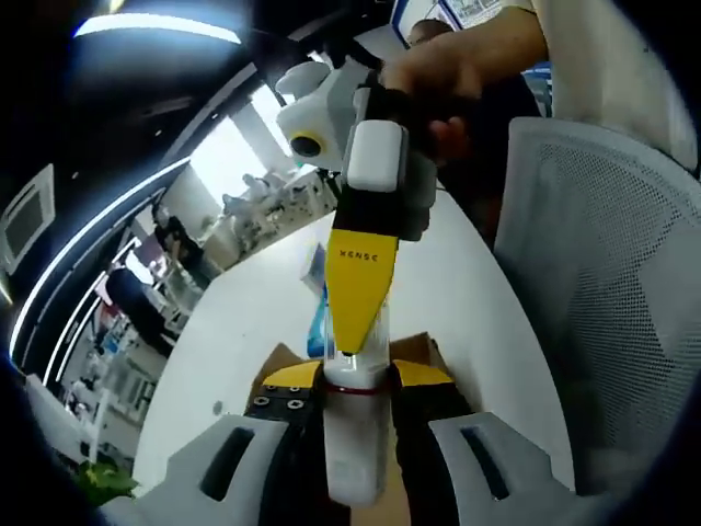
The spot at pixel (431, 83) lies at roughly 117mm from the camera.
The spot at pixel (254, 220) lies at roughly 3850mm from the camera.
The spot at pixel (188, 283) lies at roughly 2086mm from the camera.
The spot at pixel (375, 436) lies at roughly 85mm from the camera.
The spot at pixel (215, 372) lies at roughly 467mm from the camera.
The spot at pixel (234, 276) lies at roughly 902mm from the camera.
